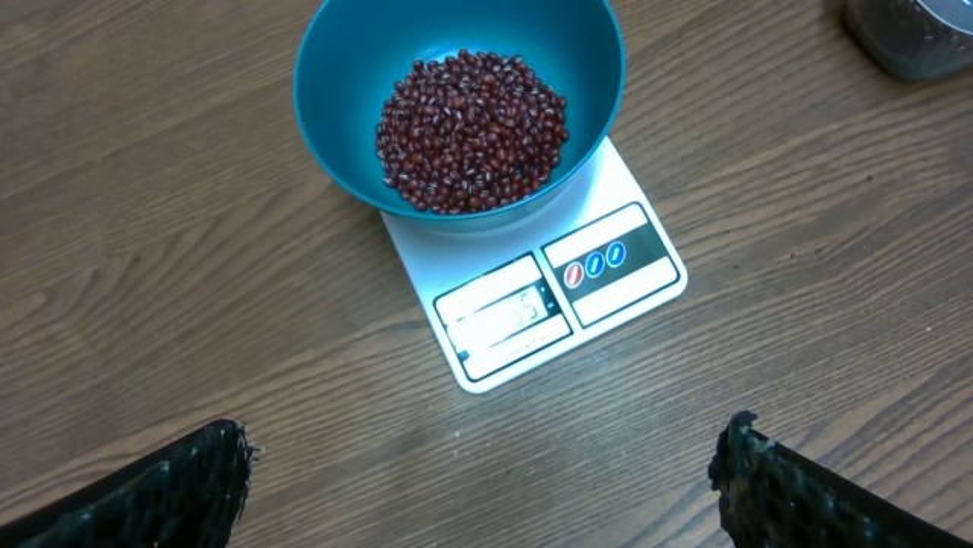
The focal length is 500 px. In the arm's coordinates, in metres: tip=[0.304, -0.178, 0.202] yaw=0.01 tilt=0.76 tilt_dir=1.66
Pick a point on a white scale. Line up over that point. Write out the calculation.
White scale: pixel (528, 286)
Going straight down, the gripper lands at: (510, 437)
Error right in the image ≈ 0.012 m
Error up in the image ≈ 0.086 m
Image right, in the arm's axes = (cos(yaw), sin(yaw)) = (cos(0.01), sin(0.01)) = (1.000, 0.010)
Image up, in the arm's axes = (-sin(yaw), cos(yaw)) = (-0.010, 1.000)
Move = error right × image right + error up × image up = 0.012 × (1.000, 0.010) + 0.086 × (-0.010, 1.000) = (0.011, 0.086) m
Goal = tip + move = (0.304, -0.178) + (0.011, 0.086) = (0.315, -0.092) m
Distance to move = √(0.011² + 0.086²) = 0.087 m
Already lined up (within 0.02 m)? 0.087 ≥ 0.02, so no
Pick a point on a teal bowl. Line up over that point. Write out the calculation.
Teal bowl: pixel (370, 35)
Going straight down, the gripper lands at: (510, 437)
Error right in the image ≈ -0.078 m
Error up in the image ≈ 0.220 m
Image right, in the arm's axes = (cos(yaw), sin(yaw)) = (cos(0.01), sin(0.01)) = (1.000, 0.010)
Image up, in the arm's axes = (-sin(yaw), cos(yaw)) = (-0.010, 1.000)
Move = error right × image right + error up × image up = -0.078 × (1.000, 0.010) + 0.220 × (-0.010, 1.000) = (-0.080, 0.219) m
Goal = tip + move = (0.304, -0.178) + (-0.080, 0.219) = (0.224, 0.041) m
Distance to move = √((-0.080)² + 0.219²) = 0.233 m
Already lined up (within 0.02 m)? 0.233 ≥ 0.02, so no
